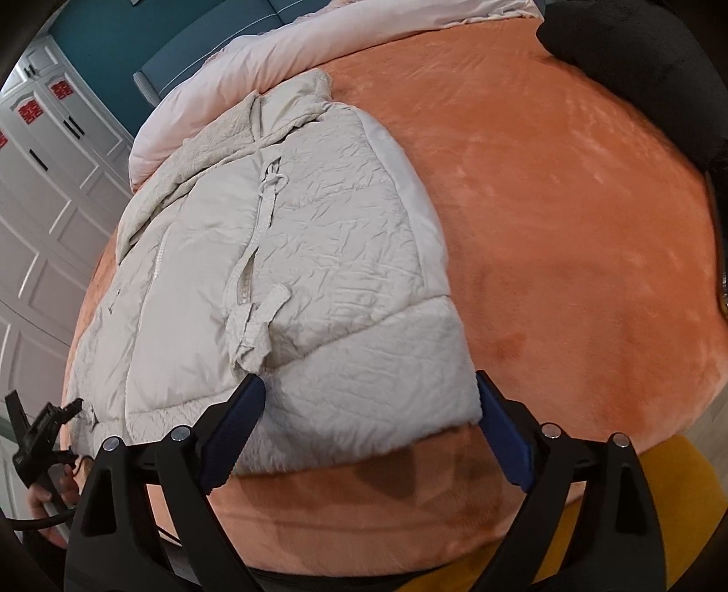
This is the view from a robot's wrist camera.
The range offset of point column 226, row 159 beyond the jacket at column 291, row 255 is 12.7 centimeters.
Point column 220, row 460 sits 6.7 centimeters from the camera.
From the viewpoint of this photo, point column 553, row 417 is 9.3 centimeters away.
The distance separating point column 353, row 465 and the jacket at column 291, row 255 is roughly 10.8 centimeters.
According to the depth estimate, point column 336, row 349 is 10.8 centimeters from the camera.
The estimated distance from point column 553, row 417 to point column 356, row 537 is 10.6 centimeters.
